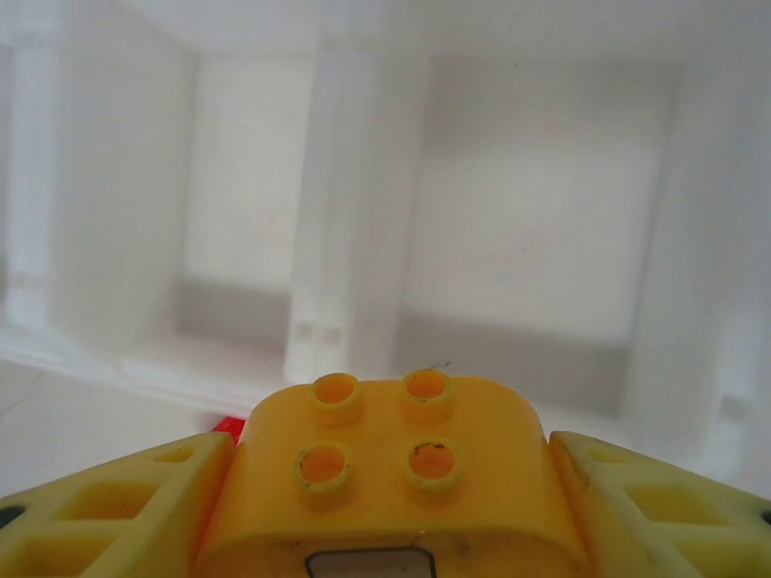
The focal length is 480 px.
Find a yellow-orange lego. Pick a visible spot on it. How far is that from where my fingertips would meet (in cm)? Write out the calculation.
Where the fingertips would meet: pixel (390, 458), depth: about 9.4 cm
Yellow-orange lego: pixel (429, 463), depth: about 7.0 cm
Ahead = object depth - fingertip depth = 7.0 - 9.4 = -2.4 cm
Right of the fingertips: about 0.6 cm
Down from the fingertips: about -0.8 cm
Distance = sqrt(ahead^2 + right^2 + down^2) = sqrt((-2.4)^2 + 0.6^2 + (-0.8)^2) = 2.6 cm
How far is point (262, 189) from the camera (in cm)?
23.5
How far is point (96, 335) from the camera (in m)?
0.205
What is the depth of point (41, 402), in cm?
28.7
